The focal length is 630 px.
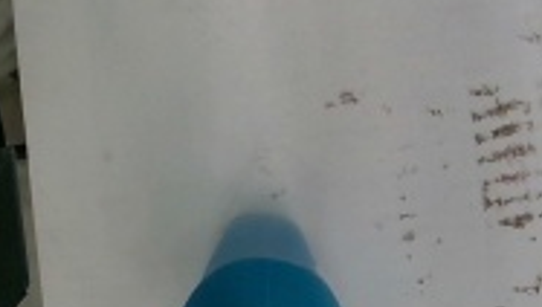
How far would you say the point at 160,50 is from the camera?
316 millimetres

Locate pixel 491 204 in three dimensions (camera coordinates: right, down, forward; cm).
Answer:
(10.9, 2.5, 31.8)

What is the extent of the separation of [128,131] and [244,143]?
5.9cm

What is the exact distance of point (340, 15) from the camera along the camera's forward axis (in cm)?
31.8

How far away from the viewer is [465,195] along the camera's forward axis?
0.318m

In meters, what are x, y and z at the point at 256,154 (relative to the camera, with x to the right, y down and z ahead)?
(-0.008, 0.001, 0.316)

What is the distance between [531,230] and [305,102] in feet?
0.422

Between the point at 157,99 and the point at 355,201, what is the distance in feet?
0.364

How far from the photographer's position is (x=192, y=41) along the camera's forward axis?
0.316 metres

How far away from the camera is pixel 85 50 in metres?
0.316

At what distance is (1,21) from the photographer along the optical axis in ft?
1.557

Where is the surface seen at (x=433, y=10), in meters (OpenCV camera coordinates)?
(0.081, -0.072, 0.319)

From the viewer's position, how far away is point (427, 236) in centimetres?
31.7

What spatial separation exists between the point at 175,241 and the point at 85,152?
0.064 metres

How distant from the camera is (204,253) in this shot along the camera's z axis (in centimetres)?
31.4

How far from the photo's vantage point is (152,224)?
1.032 feet

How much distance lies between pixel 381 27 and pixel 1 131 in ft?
1.295

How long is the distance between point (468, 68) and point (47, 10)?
215 millimetres
